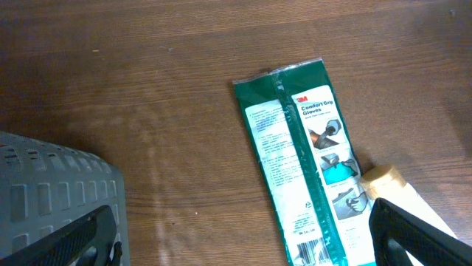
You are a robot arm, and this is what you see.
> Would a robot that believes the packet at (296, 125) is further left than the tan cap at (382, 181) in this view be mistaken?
No
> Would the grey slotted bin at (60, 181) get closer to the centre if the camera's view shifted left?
Yes
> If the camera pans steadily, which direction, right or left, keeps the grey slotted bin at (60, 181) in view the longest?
Left
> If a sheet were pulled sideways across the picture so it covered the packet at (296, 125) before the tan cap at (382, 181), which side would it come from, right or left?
Left
